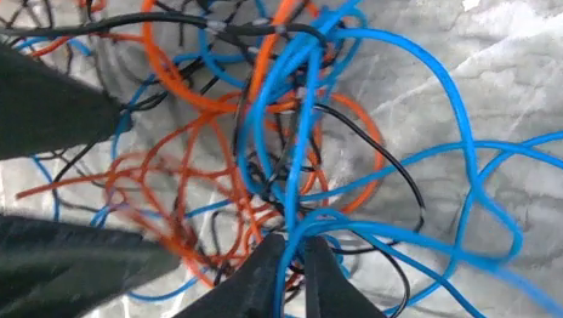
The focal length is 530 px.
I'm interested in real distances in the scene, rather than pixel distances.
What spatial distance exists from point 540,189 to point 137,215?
15.1 cm

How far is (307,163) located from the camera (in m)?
0.16

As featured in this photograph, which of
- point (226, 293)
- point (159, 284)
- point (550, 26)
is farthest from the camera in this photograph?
point (159, 284)

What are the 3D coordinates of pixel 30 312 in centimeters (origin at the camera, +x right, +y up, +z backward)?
(-6.4, -3.9, -13.7)

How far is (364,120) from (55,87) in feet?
0.31

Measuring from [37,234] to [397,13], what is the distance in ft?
0.35

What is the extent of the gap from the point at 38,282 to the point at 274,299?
65mm

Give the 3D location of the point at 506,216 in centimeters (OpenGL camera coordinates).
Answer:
(6.2, -1.6, -14.1)

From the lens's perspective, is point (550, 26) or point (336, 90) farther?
point (336, 90)

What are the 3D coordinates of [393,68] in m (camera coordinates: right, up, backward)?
(0.032, 0.025, -0.149)

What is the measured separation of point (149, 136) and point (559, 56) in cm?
14.2

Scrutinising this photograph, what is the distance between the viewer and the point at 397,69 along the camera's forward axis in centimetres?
14.8

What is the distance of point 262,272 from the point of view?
109 millimetres

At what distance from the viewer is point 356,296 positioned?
96 millimetres

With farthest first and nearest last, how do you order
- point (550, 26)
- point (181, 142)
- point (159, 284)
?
1. point (159, 284)
2. point (181, 142)
3. point (550, 26)

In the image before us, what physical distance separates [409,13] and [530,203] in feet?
0.20

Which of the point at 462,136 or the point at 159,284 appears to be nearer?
the point at 462,136

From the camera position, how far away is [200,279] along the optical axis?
0.20 meters

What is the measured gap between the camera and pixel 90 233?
0.437 feet

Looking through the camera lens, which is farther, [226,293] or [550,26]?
[550,26]

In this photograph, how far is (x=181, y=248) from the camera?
199 mm

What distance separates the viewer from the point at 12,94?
0.534 feet

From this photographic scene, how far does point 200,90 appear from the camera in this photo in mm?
182
